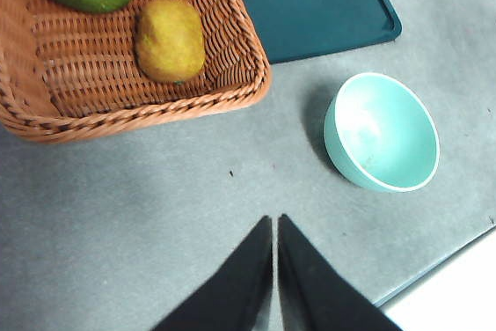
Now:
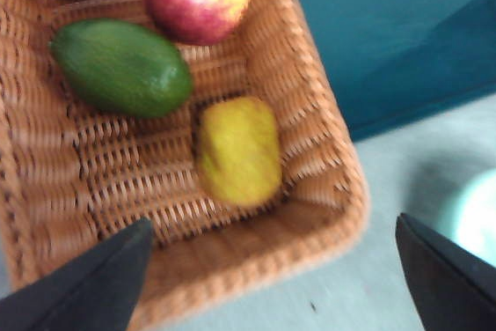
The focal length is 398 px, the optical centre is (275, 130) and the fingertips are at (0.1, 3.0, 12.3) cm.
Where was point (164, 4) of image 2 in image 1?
out of view
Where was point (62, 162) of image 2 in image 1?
[23, 40]
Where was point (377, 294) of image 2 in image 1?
[282, 169]
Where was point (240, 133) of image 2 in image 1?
[173, 17]
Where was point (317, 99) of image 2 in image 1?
[232, 5]
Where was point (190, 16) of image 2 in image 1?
out of view
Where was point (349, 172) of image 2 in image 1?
[256, 54]
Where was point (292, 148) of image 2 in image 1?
[213, 50]
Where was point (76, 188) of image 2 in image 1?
[34, 62]
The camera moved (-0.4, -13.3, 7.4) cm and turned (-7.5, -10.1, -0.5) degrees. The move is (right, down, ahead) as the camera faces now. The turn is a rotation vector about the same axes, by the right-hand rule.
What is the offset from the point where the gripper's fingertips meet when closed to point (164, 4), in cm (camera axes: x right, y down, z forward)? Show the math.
Same point in image 1: out of view, so can't triangulate
Estimated depth ≈ 24.9 cm
Right of the camera = (x − centre x) × depth ÷ focal length = (164 − 275) × 24.9 ÷ 398 = -6.9 cm
Down from the camera = (y − centre y) × depth ÷ focal length = (4 − 130) × 24.9 ÷ 398 = -7.9 cm
Offset = (right, down, depth) − fingertips = (-6.9, -7.9, 24.9) − (0.1, 3.0, 12.3) = (-7.0, -10.9, 12.6) cm
Between the fingers? no
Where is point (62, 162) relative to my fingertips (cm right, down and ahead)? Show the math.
Same point in image 1: (23, 40)
Lens distortion: small
With the camera's turn undone = (23, 40) rotated by (7.5, 10.1, 0.5) degrees = (106, -8)
Shift in y = -8 − 162 = -170 px
Pixels from centre = -8 − 130 = -138 px
Depth = (focal length × move down − pixels from centre × move ahead) ÷ shift = (398 × (-13.3) − (-138) × 7.4) ÷ (-170) = (-5293.4 − (-1021.2)) ÷ (-170) = -4272.2 ÷ (-170) = 25.1 cm
Right of the camera = (x − centre x) × depth ÷ focal length = (62 − 275) × 25.1 ÷ 398 = -13.4 cm
Down from the camera = (y − centre y) × depth ÷ focal length = (162 − 130) × 25.1 ÷ 398 = 2.0 cm
Offset = (right, down, depth) − fingertips = (-13.4, 2.0, 25.1) − (0.1, 3.0, 12.3) = (-13.5, -1.0, 12.8) cm
Between the fingers? no
